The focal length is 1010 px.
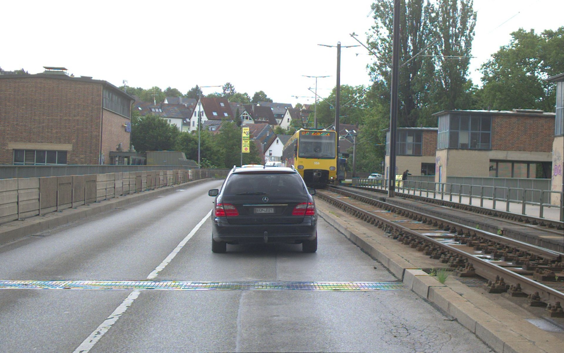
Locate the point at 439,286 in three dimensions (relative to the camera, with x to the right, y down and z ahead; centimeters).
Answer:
(175, 125, 1110)

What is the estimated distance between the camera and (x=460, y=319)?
9.45 meters

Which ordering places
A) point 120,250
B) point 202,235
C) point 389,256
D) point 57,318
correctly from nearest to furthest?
point 57,318, point 389,256, point 120,250, point 202,235

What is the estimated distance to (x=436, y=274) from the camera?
13.0m

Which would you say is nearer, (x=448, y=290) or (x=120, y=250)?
(x=448, y=290)

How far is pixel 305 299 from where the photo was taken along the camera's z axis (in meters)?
11.1

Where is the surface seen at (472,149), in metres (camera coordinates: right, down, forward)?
(12.44, -1.48, 65.19)

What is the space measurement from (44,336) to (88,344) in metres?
0.58

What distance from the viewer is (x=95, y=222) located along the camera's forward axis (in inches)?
986

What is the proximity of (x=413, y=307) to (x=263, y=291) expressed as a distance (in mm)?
2136

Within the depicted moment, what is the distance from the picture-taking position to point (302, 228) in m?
15.7

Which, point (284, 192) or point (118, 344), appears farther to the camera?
point (284, 192)

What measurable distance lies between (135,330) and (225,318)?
1.16 m

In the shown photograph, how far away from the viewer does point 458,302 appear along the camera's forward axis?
9826 mm

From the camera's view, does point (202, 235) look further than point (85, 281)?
Yes

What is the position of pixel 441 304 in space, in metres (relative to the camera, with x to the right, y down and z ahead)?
(1.70, 1.38, 10.61)

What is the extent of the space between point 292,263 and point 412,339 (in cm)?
661

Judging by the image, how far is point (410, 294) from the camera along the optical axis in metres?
11.7

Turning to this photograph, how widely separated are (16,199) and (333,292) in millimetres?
10747

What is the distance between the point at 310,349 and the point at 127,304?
291 cm

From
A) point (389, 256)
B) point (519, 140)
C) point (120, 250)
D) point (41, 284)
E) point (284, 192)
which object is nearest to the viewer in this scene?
point (41, 284)

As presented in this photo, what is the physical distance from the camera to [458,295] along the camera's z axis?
1041 cm

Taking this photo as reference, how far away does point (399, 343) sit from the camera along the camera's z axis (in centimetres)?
856
